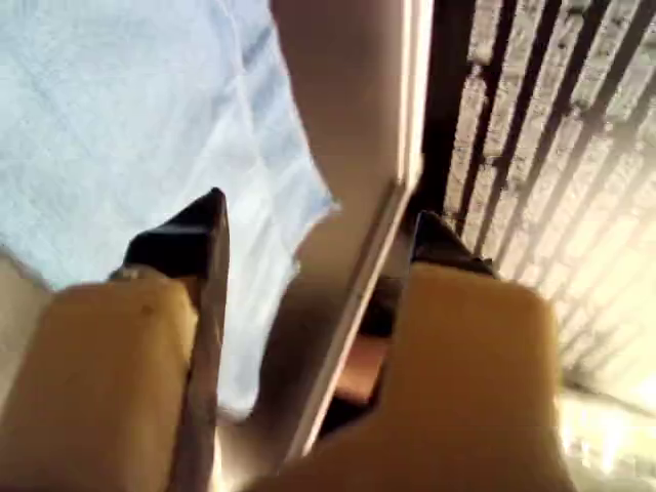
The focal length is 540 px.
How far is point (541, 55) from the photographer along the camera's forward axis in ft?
2.064

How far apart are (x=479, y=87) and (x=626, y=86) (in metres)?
0.173

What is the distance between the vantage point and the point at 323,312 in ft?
2.276

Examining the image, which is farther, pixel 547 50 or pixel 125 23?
pixel 547 50

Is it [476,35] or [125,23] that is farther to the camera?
[476,35]

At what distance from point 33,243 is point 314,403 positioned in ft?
1.712

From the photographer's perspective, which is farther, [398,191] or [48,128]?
[398,191]

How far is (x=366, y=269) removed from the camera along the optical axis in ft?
2.465

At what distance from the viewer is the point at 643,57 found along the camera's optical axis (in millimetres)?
576

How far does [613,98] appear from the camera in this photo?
2.091 ft

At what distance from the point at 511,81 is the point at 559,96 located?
0.199ft

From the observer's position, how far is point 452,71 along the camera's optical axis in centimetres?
70.7

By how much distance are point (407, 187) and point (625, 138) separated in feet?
0.940

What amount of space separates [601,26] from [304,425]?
55.3 centimetres

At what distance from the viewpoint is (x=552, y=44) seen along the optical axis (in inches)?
23.97

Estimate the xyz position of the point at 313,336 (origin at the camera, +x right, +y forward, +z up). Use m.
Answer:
(0.008, 0.687, -0.105)

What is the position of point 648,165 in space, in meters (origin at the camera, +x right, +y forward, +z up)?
(0.446, 0.698, 0.116)

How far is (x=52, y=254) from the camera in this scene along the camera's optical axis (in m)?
0.184

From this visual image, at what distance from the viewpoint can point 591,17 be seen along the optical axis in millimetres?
563

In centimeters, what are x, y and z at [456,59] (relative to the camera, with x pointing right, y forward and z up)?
(19.1, 68.7, 24.8)

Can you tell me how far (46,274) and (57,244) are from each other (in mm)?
11
